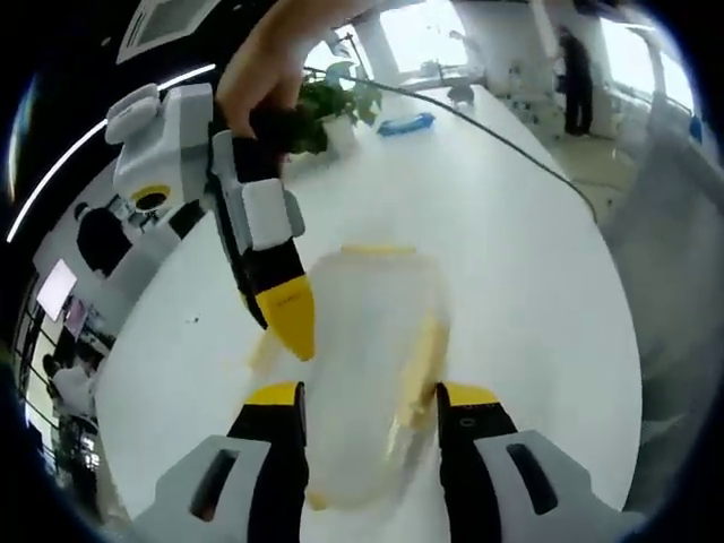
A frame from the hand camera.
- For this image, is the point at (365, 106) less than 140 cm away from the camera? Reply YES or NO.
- YES.
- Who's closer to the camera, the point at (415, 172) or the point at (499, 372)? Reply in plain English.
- Weighing the point at (415, 172) against the point at (499, 372) for camera distance, the nearer is the point at (499, 372).
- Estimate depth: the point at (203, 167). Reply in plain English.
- As far as I can tell, the point at (203, 167) is 9.8 cm from the camera.
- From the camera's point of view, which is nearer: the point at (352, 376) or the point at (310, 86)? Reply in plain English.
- Between the point at (352, 376) and the point at (310, 86), the one more in the foreground is the point at (352, 376).
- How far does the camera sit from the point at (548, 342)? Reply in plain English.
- The range from the camera to the point at (548, 342) is 15.1 cm.
